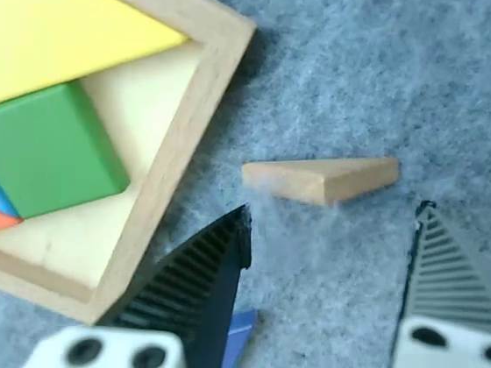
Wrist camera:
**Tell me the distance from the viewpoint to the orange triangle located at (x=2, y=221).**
roughly 12.3 cm

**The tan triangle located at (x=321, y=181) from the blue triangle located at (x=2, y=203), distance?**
roughly 9.7 cm

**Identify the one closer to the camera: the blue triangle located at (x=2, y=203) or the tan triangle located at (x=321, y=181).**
the tan triangle

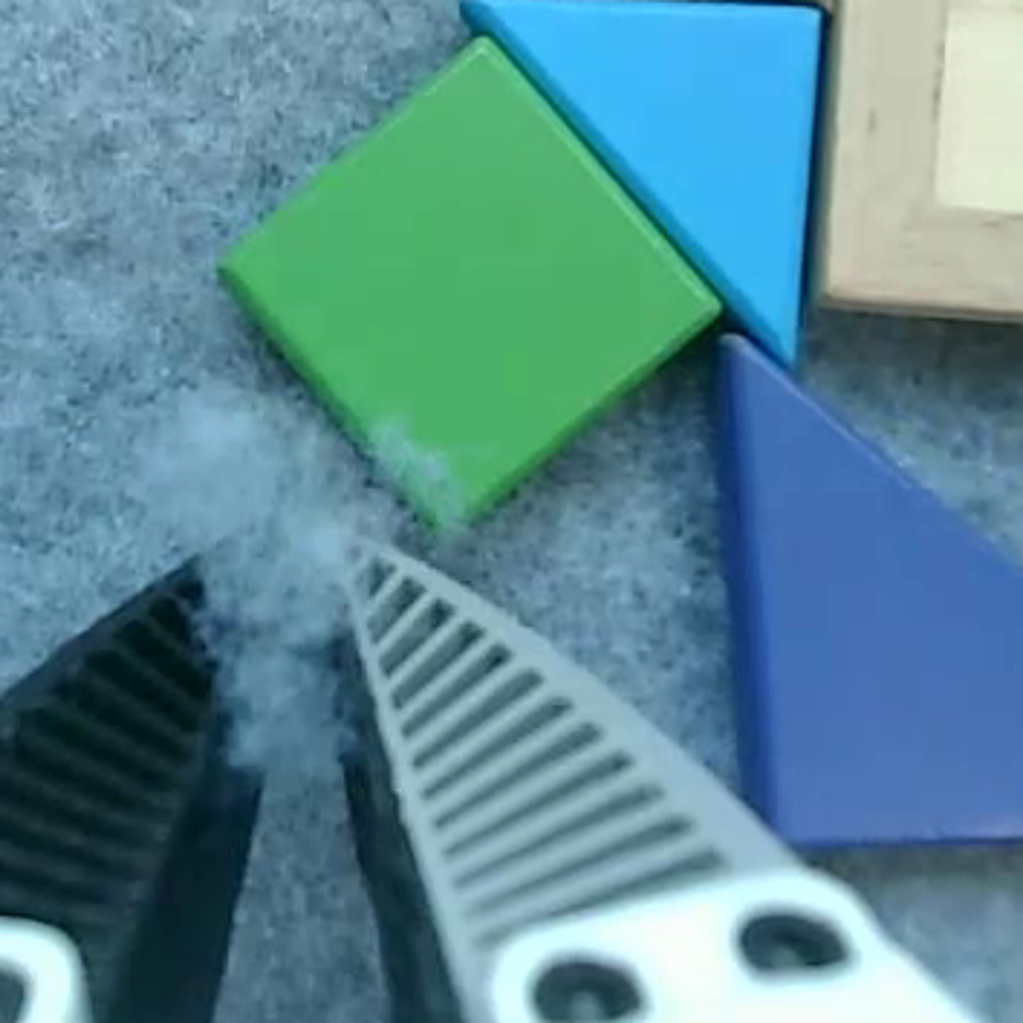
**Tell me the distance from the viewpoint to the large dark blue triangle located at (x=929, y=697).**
roughly 11.5 cm

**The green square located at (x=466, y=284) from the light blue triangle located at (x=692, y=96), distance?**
roughly 2.7 cm

